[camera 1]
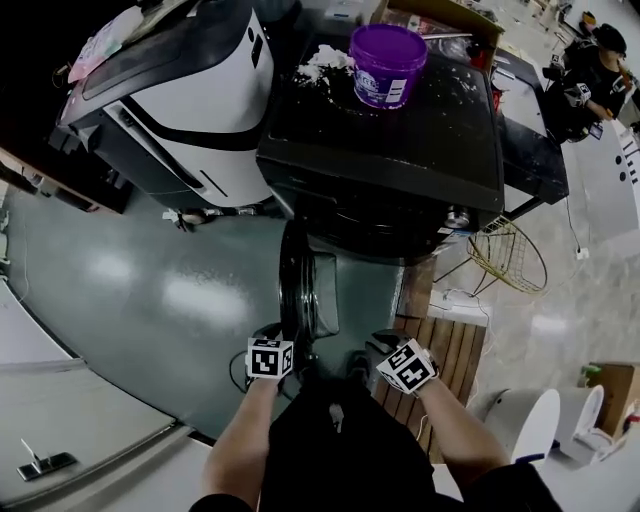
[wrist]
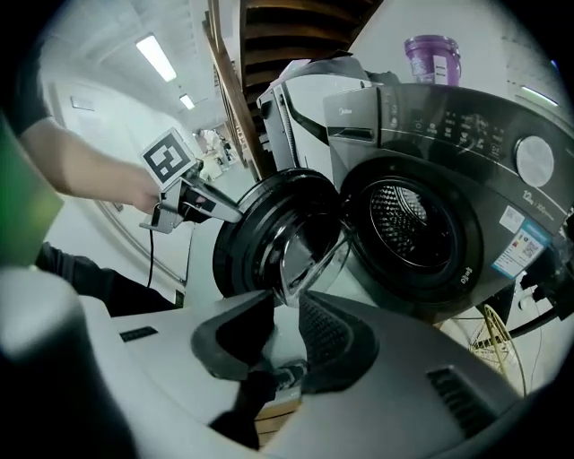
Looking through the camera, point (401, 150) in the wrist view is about 20.5 cm away.
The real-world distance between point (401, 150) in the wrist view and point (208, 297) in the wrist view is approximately 121.8 cm.
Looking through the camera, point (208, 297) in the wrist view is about 82.9 cm away.
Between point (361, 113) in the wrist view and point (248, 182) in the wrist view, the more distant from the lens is point (248, 182) in the wrist view.
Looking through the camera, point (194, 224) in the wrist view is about 171.2 cm away.
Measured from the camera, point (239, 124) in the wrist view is 126.0 cm away.
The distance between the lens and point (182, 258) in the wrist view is 110.8 cm.
